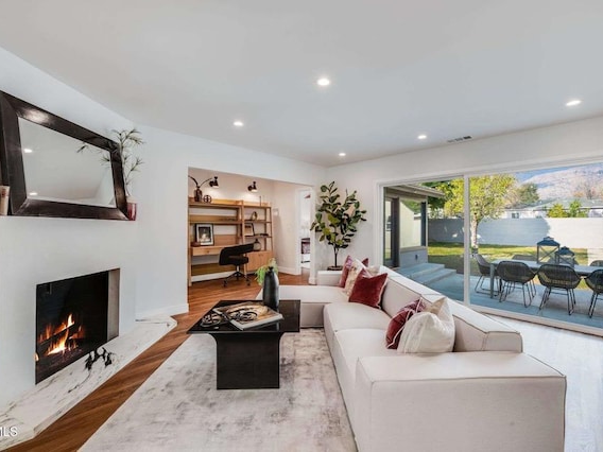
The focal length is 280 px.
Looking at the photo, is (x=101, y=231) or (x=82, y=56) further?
(x=101, y=231)

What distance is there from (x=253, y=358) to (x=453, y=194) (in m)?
3.99

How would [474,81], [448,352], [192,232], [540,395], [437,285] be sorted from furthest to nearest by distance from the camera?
1. [192,232]
2. [437,285]
3. [474,81]
4. [448,352]
5. [540,395]

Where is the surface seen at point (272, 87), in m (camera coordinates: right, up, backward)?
(-0.27, 1.31, -2.64)

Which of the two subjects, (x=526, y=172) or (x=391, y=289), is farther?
(x=526, y=172)

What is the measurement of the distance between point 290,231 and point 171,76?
507 centimetres

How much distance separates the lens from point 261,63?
2.25 meters

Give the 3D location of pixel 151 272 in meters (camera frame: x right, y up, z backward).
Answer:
(-2.00, -0.62, -3.81)

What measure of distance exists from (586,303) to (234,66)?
16.0 feet

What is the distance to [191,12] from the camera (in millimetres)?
1727

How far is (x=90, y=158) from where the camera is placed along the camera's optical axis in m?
2.87

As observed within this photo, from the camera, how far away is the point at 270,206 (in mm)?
7630

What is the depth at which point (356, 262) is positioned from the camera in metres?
3.59

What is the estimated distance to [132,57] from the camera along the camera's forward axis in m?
2.24

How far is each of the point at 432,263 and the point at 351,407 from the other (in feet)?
12.3

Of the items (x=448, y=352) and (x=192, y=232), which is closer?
(x=448, y=352)

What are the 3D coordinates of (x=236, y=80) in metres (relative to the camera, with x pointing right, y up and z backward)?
(-0.58, 1.31, -2.52)

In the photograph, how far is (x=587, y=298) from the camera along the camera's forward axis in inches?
133

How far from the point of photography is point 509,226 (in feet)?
12.8

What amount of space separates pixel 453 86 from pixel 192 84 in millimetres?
2446

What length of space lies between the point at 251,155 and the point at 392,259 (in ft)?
11.1

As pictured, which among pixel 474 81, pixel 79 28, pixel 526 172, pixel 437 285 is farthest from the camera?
pixel 437 285

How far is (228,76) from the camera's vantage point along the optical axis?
2.47m
